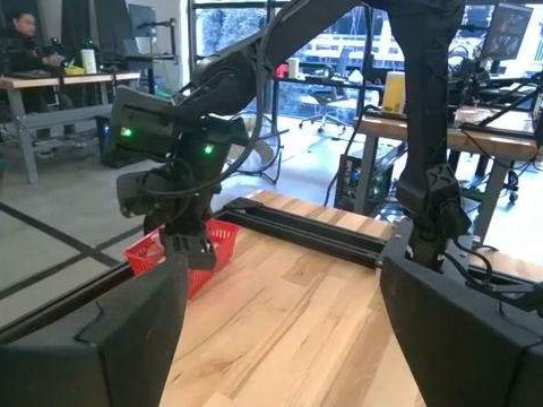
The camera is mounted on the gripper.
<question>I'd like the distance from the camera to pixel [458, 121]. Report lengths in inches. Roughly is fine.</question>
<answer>Approx. 69 inches.</answer>
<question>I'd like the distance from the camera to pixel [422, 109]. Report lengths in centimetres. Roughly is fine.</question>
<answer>Approx. 47 centimetres.</answer>
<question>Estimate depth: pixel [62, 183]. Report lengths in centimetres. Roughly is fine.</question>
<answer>Approx. 316 centimetres.</answer>
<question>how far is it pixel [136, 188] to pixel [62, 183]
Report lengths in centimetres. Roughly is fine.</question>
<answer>Approx. 324 centimetres.</answer>
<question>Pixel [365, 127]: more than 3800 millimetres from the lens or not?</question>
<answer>No.</answer>
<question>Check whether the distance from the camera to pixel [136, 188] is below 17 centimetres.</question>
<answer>No.</answer>
